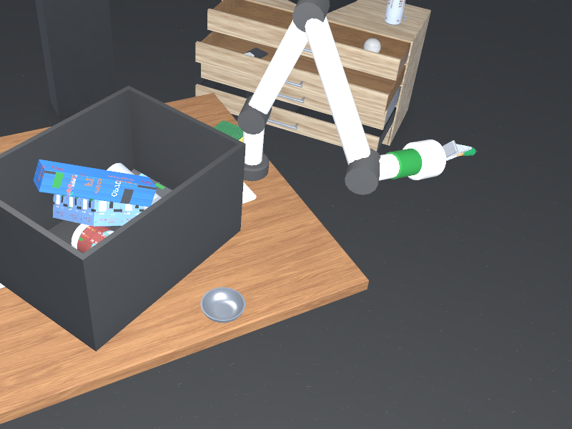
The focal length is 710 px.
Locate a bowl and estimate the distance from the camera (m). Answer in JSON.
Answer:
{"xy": [222, 304], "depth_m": 1.303}

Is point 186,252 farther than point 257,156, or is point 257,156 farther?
point 257,156

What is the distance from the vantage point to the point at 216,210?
1339 mm

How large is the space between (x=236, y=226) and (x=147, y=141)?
26.0cm

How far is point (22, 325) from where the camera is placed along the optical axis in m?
1.23

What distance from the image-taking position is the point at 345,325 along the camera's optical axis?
224.0 cm

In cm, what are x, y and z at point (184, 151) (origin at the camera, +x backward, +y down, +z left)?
(-142.1, -12.7, 20.3)

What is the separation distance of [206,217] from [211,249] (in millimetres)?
96

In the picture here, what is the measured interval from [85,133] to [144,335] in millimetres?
419

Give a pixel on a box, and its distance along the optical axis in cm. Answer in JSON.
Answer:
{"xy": [94, 211], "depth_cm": 123.7}

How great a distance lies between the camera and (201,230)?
1.32 meters

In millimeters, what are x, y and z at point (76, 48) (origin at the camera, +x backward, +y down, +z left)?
(-2788, -655, 827)

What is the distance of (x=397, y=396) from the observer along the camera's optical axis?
2.06 metres

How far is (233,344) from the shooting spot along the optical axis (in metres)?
2.15

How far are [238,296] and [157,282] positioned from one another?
0.15m

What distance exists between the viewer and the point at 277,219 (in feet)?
4.93

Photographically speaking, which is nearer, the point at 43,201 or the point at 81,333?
the point at 81,333

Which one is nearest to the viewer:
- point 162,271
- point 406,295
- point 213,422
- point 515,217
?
point 162,271

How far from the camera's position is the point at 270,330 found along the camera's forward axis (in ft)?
7.21
